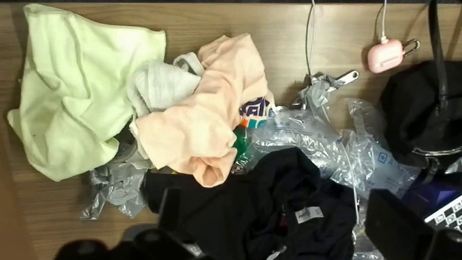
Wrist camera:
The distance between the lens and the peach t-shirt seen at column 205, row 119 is 0.578 meters.
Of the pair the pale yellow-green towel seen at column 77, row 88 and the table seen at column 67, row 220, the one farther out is the table.
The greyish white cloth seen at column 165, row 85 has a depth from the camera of 0.622 meters.
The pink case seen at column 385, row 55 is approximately 0.070 meters in width.
